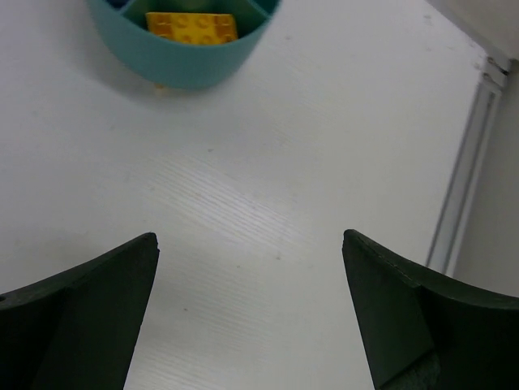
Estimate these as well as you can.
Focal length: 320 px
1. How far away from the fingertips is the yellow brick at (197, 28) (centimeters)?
The distance separating the yellow brick at (197, 28) from the fingertips is 17.7 cm.
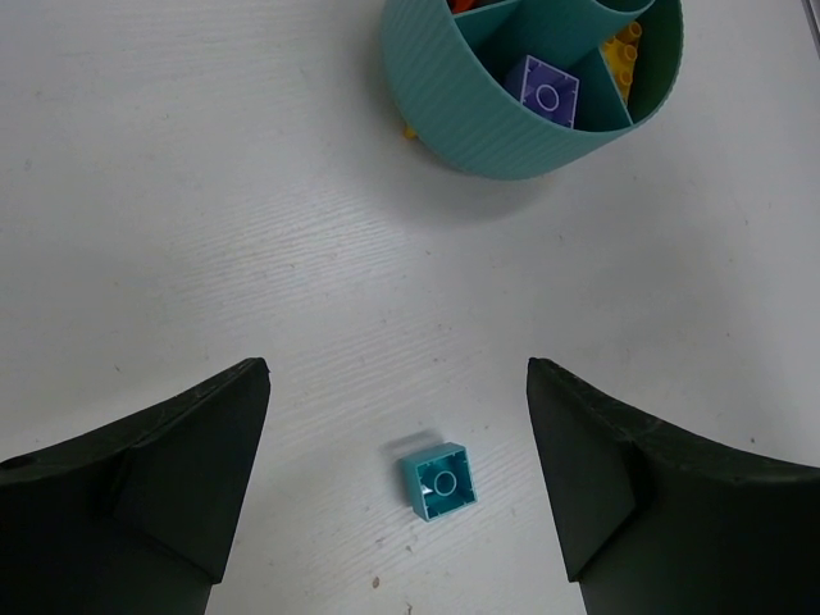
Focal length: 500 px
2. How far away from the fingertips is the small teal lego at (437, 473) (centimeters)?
The distance separating the small teal lego at (437, 473) from the fingertips is 14.0 cm.
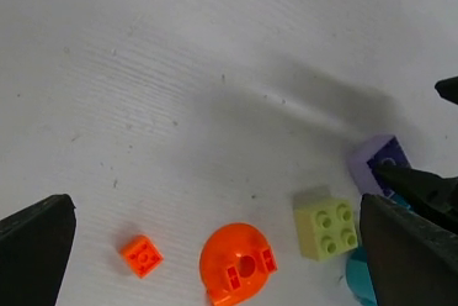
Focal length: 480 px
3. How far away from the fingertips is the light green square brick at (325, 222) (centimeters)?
The distance separating the light green square brick at (325, 222) from the fingertips is 16.5 cm.
